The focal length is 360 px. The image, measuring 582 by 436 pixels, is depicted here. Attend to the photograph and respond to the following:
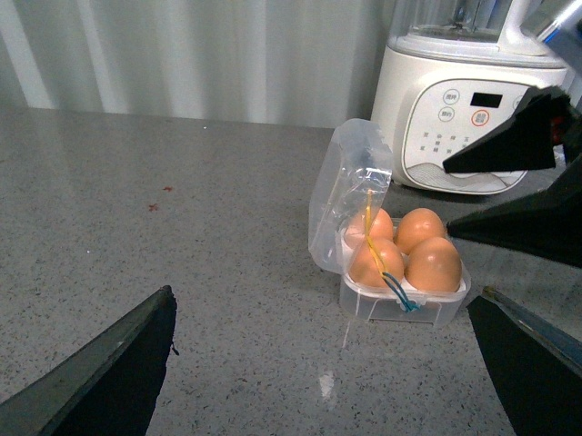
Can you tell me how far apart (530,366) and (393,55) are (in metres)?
0.426

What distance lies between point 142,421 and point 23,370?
0.695 feet

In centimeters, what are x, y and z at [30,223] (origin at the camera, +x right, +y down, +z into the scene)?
(-27.8, 0.1, 38.4)

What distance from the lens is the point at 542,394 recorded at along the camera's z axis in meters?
0.077

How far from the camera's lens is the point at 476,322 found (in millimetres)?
99

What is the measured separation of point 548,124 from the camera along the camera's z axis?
0.226 metres

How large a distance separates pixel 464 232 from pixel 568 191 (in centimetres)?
5.2

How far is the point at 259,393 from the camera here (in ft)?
0.748

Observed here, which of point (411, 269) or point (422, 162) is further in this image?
point (422, 162)

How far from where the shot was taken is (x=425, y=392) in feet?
0.770

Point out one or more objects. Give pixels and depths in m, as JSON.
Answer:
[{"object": "box", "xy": [405, 304], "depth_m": 0.262}]

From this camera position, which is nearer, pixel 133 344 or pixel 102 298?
pixel 133 344

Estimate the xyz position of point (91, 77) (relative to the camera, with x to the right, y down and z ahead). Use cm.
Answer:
(-38.0, -27.8, 68.6)

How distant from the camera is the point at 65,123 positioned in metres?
0.683

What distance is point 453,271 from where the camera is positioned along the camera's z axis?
0.260 m

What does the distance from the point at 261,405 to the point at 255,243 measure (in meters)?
0.174

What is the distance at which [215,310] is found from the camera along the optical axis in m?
0.288

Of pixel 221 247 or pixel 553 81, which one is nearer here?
pixel 221 247
